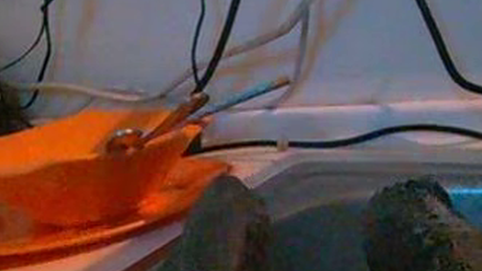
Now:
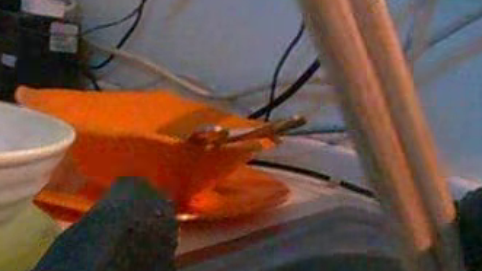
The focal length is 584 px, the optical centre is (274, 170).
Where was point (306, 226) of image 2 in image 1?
[261, 196]
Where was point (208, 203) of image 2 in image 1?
[159, 204]
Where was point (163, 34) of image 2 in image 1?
[78, 53]
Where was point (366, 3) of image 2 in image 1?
moved
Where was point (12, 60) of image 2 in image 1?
out of view
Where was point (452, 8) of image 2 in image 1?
out of view
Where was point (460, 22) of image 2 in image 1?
out of view
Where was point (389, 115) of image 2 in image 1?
moved
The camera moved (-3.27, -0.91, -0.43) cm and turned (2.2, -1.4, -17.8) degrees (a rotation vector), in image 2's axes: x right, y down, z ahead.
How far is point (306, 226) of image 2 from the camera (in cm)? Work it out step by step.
Same point in image 1: (261, 196)
Lens distortion: small
With the camera's turn undone = (261, 196) rotated by (-2.2, 1.4, 17.8) degrees = (264, 215)
Shift in x = 264 - 306 = -42 px
Pixels from centre = 264 - 274 = -10 px
Depth = (focal length × move right - pixels from centre × move ahead) / shift = (584 × (-3.27) - (-10) × (-0.43)) / (-42) = (-1909.68 - 4.3) / (-42) = -1913.98 / (-42) = 45.6 cm
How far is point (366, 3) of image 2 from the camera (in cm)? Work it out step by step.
Same point in image 1: it moved, so can't triangulate
Estimated depth ≈ 8.5 cm
